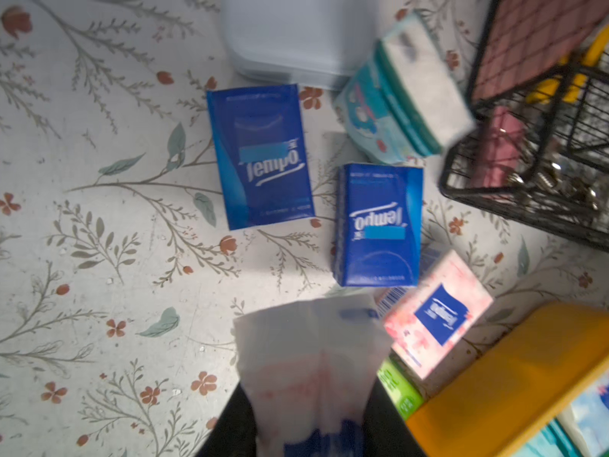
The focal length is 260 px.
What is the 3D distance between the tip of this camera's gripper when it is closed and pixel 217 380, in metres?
0.116

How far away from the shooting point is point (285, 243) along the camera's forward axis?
179 millimetres

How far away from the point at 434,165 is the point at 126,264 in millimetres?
225

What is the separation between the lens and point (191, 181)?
6.56 inches

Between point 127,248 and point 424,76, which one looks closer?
point 424,76

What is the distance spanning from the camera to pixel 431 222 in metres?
0.196

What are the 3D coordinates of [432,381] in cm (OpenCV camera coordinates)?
(10.6, 11.8, 21.1)

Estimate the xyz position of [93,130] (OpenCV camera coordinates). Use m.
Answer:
(-0.128, -0.056, 0.155)

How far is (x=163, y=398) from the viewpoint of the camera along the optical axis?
0.176m

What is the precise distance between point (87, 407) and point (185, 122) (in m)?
0.187

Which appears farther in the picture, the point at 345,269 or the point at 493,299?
the point at 493,299

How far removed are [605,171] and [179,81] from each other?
1.082ft

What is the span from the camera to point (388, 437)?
61mm

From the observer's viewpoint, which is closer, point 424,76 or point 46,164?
point 424,76

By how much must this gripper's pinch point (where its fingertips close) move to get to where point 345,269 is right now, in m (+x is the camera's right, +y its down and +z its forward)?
(0.025, -0.027, 0.064)

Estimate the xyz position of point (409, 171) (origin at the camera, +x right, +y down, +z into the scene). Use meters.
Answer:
(0.066, -0.033, 0.160)

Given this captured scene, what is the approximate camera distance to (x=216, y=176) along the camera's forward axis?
169 millimetres

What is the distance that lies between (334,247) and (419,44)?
0.389 feet

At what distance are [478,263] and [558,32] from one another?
143 millimetres

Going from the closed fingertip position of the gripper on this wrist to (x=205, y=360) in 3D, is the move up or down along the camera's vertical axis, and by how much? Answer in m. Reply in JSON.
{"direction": "down", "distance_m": 0.036}

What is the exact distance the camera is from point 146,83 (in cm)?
15.8

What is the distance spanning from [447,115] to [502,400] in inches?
7.13

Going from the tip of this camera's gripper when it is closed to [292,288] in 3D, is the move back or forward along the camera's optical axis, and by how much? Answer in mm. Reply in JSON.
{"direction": "forward", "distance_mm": 87}

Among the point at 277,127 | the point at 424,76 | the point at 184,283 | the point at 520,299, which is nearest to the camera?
the point at 424,76

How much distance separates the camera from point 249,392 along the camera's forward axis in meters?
0.060

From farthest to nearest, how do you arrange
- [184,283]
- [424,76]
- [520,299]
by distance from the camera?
[520,299]
[184,283]
[424,76]

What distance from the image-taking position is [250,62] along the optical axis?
0.474ft
